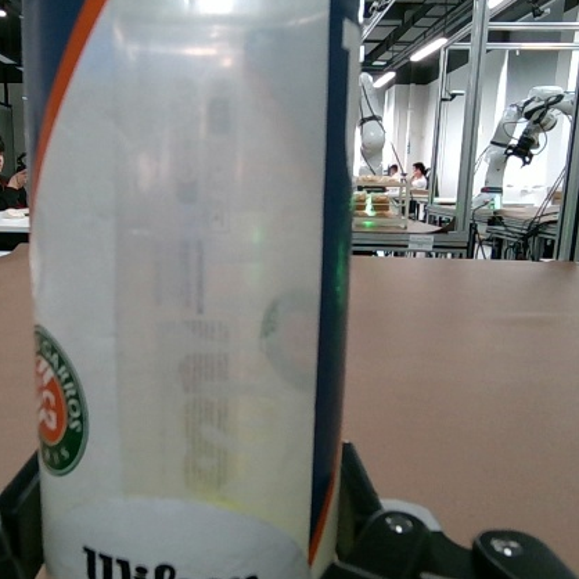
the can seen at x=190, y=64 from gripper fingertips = 12 cm
